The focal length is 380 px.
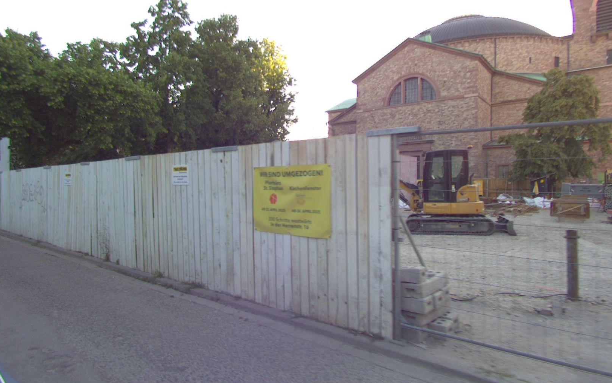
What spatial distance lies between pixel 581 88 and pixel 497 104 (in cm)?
1711

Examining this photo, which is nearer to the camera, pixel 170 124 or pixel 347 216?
pixel 347 216

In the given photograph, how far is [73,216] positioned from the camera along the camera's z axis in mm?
8696

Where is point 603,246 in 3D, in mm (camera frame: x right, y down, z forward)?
(7119, 1280, 9279)

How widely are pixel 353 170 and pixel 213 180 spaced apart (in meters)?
2.26

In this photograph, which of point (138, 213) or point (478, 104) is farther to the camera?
point (478, 104)

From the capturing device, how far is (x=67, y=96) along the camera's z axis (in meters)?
18.9

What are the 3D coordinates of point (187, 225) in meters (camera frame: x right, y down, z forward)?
(-1.81, 0.50, 5.69)

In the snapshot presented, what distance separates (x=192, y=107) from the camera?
89.1 ft

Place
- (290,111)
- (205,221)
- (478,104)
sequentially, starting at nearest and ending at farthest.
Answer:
(205,221)
(290,111)
(478,104)

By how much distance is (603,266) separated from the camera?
6822mm

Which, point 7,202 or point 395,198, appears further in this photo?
point 7,202

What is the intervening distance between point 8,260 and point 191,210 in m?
5.50

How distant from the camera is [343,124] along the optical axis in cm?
6202

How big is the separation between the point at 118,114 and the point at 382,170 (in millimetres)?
18464

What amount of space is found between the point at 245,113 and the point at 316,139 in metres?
28.0

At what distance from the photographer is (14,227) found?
38.5ft

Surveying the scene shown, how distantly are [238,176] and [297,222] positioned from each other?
1.16 meters

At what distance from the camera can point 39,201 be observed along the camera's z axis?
10.2 meters

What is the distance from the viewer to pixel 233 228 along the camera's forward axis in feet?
16.5

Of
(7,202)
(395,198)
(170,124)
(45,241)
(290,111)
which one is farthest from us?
(290,111)

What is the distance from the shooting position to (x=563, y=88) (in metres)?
31.6

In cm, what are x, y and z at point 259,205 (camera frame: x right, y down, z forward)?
(-59, 17, 472)
